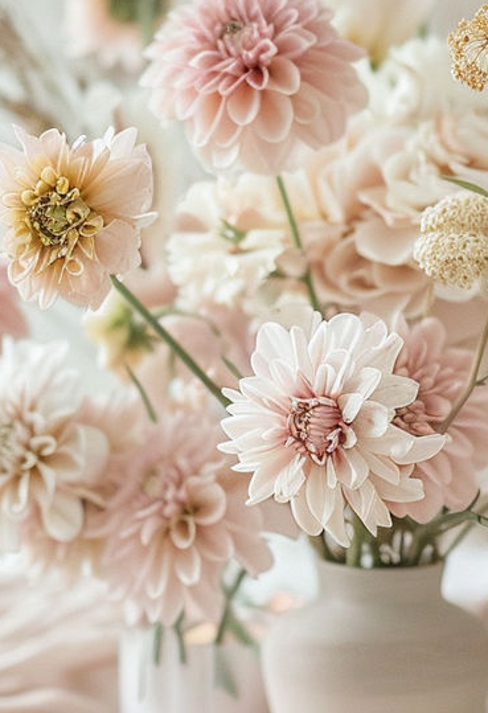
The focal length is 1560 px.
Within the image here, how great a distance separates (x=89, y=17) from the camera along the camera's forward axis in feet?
3.35

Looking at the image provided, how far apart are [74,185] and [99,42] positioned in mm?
421

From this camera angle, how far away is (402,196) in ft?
2.53

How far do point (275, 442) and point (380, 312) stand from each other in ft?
0.69

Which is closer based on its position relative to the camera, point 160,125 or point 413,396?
point 413,396

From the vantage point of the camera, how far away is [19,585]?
3.59 feet

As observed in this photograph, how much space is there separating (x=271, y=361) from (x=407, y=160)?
225mm

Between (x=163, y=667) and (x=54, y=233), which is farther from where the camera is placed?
(x=163, y=667)

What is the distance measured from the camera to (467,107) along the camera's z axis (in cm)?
84

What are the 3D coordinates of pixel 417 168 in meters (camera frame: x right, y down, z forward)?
(0.09, -0.10, 0.79)

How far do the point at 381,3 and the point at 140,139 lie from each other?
0.50ft

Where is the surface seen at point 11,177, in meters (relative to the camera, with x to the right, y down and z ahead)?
(-0.10, -0.07, 0.64)

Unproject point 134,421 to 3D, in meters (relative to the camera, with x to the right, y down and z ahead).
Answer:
(-0.06, 0.04, 0.87)

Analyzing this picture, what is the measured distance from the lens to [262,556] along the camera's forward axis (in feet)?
2.63

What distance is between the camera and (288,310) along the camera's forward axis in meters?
0.73

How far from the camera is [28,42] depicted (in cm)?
142

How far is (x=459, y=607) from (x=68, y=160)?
348mm

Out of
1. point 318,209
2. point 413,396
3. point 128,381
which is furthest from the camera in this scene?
point 128,381

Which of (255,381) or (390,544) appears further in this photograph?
(390,544)

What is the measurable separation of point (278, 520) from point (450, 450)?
0.42ft

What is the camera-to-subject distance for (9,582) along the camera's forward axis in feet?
3.63

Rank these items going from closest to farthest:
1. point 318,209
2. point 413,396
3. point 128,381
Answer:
point 413,396
point 318,209
point 128,381

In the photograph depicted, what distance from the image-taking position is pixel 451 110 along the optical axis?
0.83 metres
